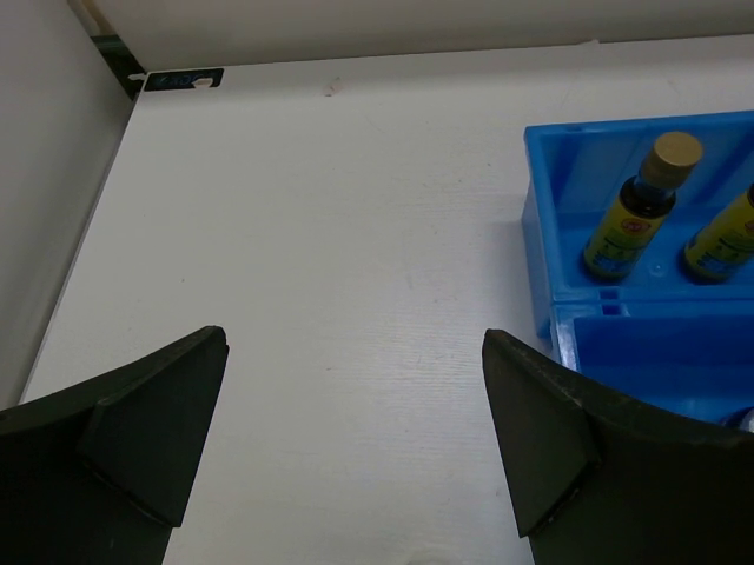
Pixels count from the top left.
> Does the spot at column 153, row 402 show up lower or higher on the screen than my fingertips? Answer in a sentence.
The spot at column 153, row 402 is lower in the frame.
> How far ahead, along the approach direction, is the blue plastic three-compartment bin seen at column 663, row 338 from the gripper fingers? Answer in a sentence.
The forward distance from the fingertips along the approach axis to the blue plastic three-compartment bin is 9.5cm.
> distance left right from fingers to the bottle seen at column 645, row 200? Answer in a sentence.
Centering the tool tip on the bottle seen at column 645, row 200 calls for a sideways translation of 19.9cm right.
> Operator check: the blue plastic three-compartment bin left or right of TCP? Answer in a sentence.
Aligning the TCP with the blue plastic three-compartment bin requires a shift to the right.
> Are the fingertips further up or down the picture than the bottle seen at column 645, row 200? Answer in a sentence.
In the picture, the fingertips appear further down.
